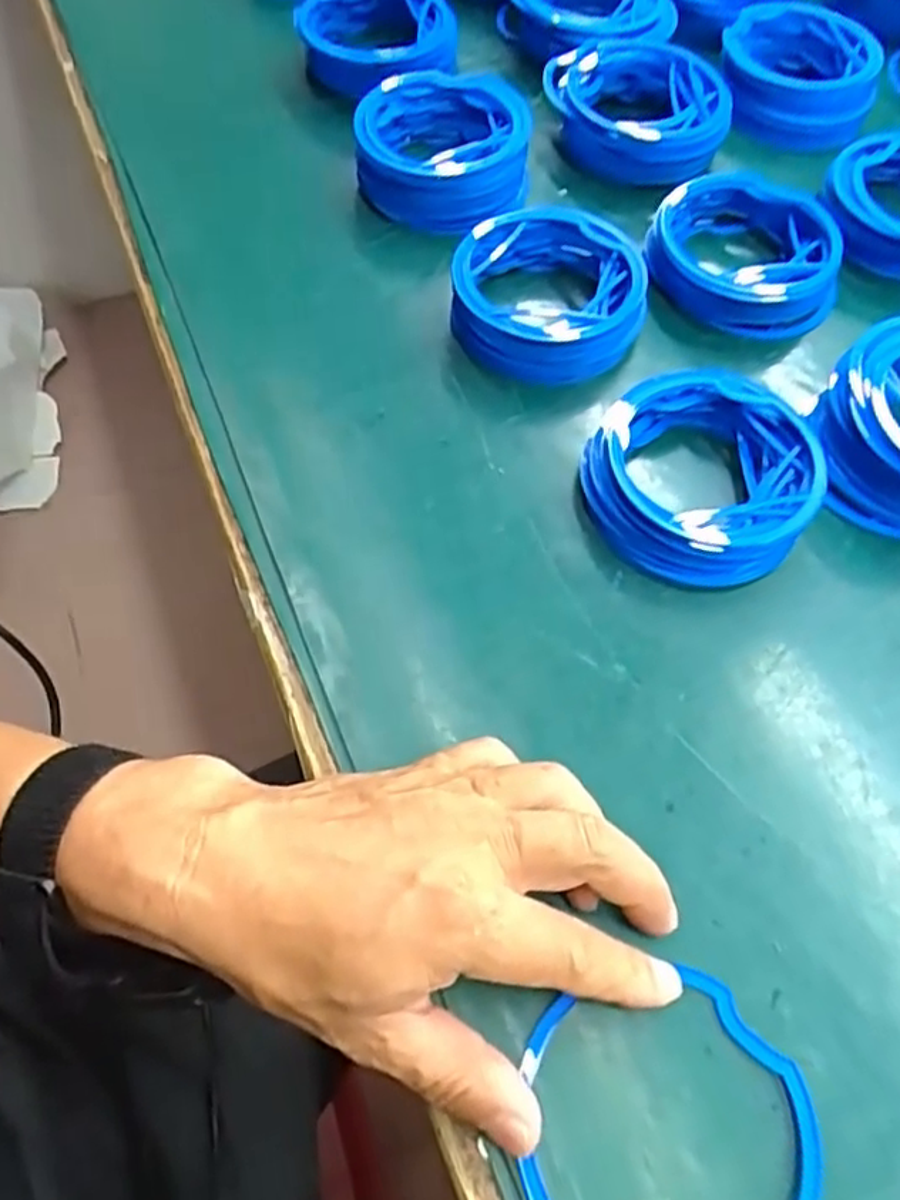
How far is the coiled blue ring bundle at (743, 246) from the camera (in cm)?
44.6
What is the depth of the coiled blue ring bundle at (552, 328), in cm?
42.5
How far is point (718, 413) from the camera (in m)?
0.359
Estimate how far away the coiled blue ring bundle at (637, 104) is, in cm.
50.1
